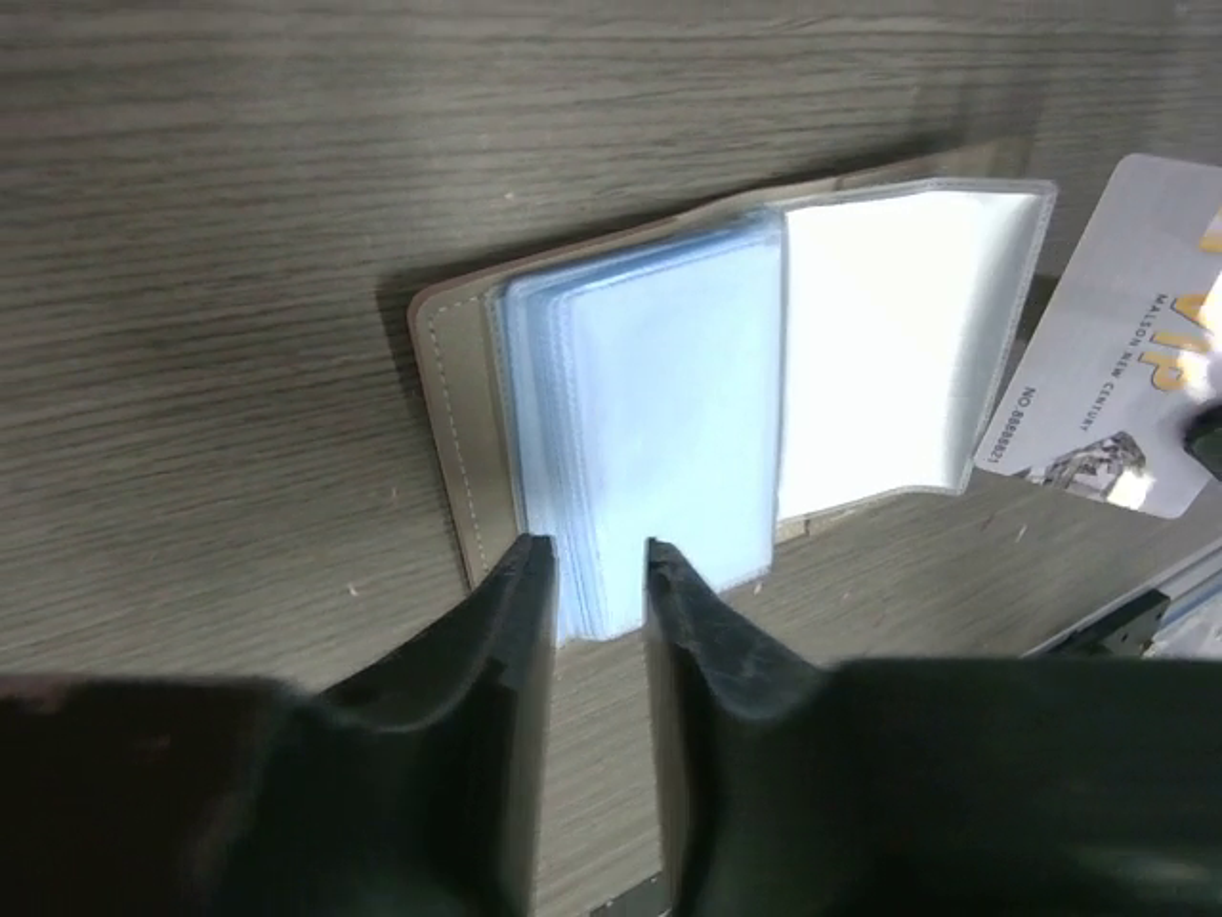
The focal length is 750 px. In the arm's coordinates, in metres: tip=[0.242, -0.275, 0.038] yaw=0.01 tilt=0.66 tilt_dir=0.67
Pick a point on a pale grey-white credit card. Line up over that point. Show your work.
Pale grey-white credit card: at (1117, 344)
Going straight down, the gripper lands at: (552, 513)
Offset right in the picture ≈ 0.127 m
Offset up in the picture ≈ 0.029 m
Picture right, in the arm's axes = (cos(yaw), sin(yaw)) = (cos(0.01), sin(0.01)) = (1.000, 0.010)
Picture up, in the arm's axes = (-sin(yaw), cos(yaw)) = (-0.010, 1.000)
Move = offset right * picture right + offset up * picture up = 0.127 * (1.000, 0.010) + 0.029 * (-0.010, 1.000) = (0.127, 0.030) m
Goal = tip + move = (0.242, -0.275) + (0.127, 0.030) = (0.369, -0.245) m
Distance to move = sqrt(0.127^2 + 0.030^2) = 0.130 m
Lined up already (within 0.02 m)? 0.130 >= 0.02, so no
